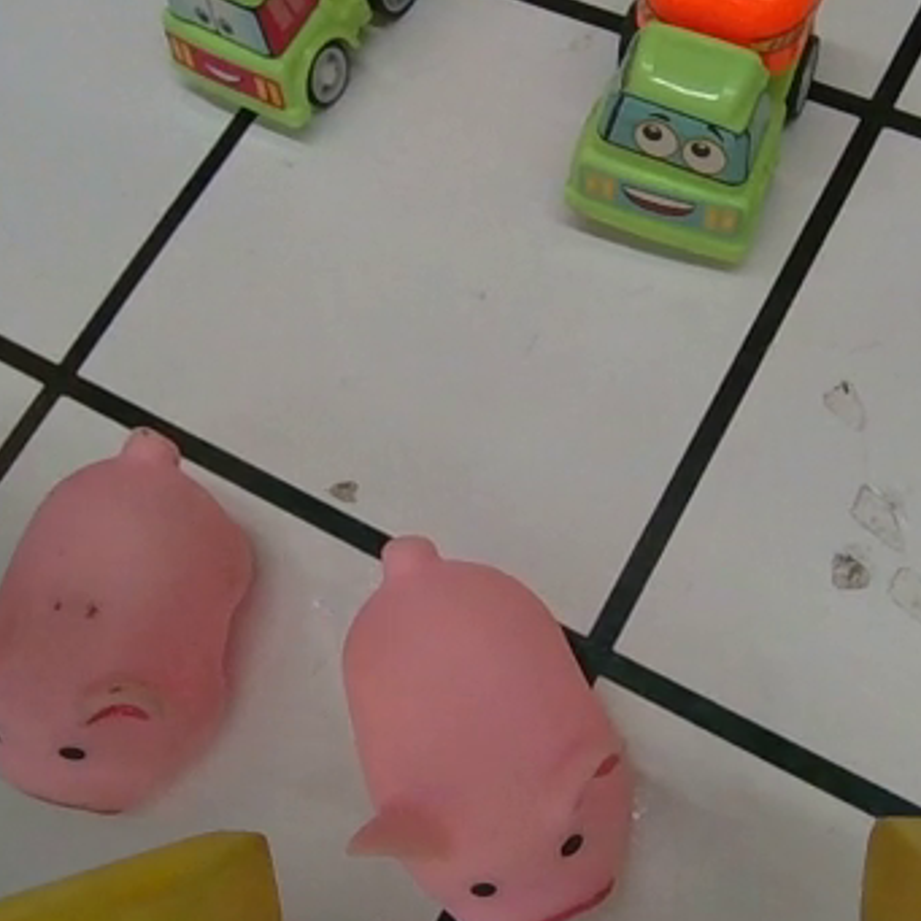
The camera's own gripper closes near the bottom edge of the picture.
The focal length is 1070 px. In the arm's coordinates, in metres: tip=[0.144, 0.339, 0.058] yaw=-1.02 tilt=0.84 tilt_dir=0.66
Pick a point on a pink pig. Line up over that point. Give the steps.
Pink pig: pixel (484, 738)
Going straight down, the gripper lands at: (603, 891)
Gap right in the image: about -0.012 m
Gap up in the image: about 0.017 m
Image right, in the arm's axes = (cos(yaw), sin(yaw)) = (cos(-1.02), sin(-1.02)) = (0.523, -0.852)
Image up, in the arm's axes = (-sin(yaw), cos(yaw)) = (0.852, 0.523)
Move = gap right * image right + gap up * image up = -0.012 * (0.523, -0.852) + 0.017 * (0.852, 0.523) = (0.008, 0.019) m
Goal = tip + move = (0.144, 0.339) + (0.008, 0.019) = (0.152, 0.358) m
Distance to move = sqrt(0.008^2 + 0.019^2) = 0.021 m
Already lined up (within 0.02 m)? 0.021 >= 0.02, so no
